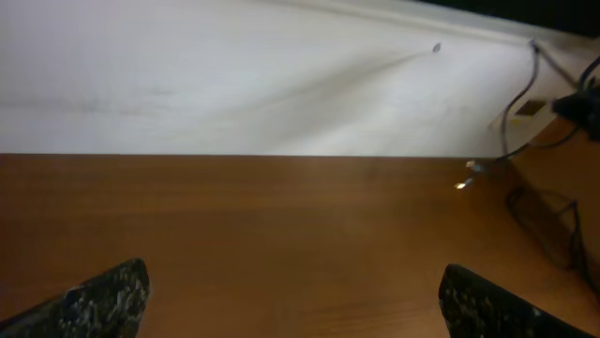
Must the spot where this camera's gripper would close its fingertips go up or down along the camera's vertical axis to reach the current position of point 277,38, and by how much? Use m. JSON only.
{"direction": "up", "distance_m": 0.262}

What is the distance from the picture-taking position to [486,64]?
2.255 ft

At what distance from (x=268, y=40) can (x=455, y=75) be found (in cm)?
44.1

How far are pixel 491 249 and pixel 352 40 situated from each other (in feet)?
2.04

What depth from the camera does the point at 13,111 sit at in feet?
1.72

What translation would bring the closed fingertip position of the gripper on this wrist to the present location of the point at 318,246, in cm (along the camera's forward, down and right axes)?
(54.4, 12.7, 3.8)

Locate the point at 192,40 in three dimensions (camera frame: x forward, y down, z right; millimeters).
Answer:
(499, -212, -178)

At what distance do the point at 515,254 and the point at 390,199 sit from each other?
0.35 m

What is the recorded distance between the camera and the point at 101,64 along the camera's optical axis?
1.626 feet

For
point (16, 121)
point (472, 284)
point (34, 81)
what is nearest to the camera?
point (472, 284)

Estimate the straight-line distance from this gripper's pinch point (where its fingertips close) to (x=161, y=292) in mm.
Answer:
499

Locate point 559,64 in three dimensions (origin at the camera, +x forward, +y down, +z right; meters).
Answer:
(0.738, -0.258, 0.635)

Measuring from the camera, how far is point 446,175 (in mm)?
913

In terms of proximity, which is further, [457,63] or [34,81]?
[457,63]

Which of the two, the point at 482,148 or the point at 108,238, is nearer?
the point at 108,238

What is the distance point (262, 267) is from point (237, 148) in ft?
0.94

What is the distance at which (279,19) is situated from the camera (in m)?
0.50

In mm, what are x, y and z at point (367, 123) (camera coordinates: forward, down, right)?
(758, -115, 168)

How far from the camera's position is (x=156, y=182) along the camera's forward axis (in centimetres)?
63.6

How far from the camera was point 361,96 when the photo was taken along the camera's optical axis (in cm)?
68.1

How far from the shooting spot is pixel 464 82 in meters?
0.72

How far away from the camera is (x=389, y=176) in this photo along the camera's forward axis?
838 millimetres

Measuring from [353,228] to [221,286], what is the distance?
0.31 metres

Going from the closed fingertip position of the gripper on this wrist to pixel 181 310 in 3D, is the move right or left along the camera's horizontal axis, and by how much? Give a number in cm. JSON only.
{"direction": "left", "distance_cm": 19.4}

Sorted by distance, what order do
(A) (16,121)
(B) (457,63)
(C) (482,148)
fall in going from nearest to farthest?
(A) (16,121) < (B) (457,63) < (C) (482,148)

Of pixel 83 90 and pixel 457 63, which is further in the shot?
pixel 457 63

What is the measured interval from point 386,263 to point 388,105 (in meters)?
0.36
